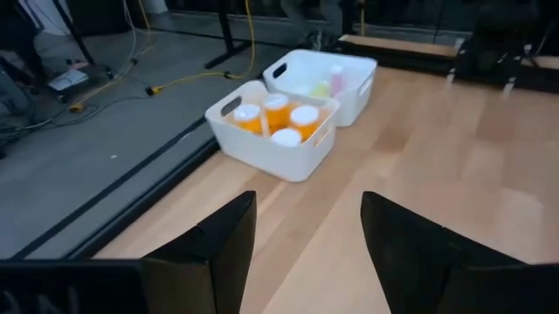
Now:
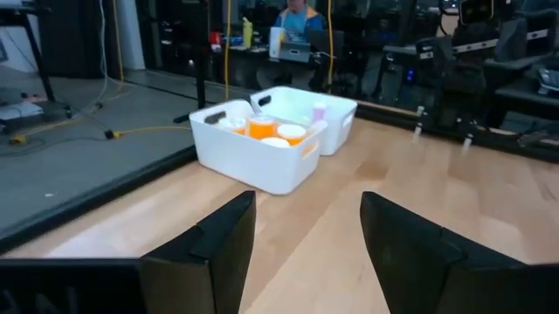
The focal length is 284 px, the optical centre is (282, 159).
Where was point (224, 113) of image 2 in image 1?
[239, 99]
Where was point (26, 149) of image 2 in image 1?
[84, 115]
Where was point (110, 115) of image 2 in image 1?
[146, 70]
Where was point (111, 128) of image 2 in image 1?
[150, 85]
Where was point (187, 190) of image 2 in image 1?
[215, 185]
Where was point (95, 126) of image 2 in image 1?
[135, 85]
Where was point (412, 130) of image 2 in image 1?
[444, 78]
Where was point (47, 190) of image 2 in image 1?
[111, 153]
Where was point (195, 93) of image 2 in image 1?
[221, 32]
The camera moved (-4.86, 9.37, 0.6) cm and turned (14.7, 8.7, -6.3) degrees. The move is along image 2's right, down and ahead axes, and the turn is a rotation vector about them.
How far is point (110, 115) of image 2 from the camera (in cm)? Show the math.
Match in image 1: (146, 70)
Lens distortion: small
Corrected for the turn = (146, 70) rotated by (-14.7, -8.7, 6.3) degrees = (105, 124)
Parallax in y = 124 - 115 = 9 px, too small to triangulate
Depth by eye ≈ 313.1 cm
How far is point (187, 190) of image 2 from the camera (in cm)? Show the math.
Match in image 1: (215, 185)
Lens distortion: small
Corrected for the turn = (215, 185) rotated by (-14.7, -8.7, 6.3) degrees = (155, 254)
Parallax in y = 254 - 190 = 64 px
Pixels from centre = 254 - 159 = 95 px
Depth = (focal length × move down - pixels from centre × move ahead) / parallax = (284 × 9.37 - 95 × 0.6) / 64 = (2661.08 - 57) / 64 = 2604.08 / 64 = 40.7 cm
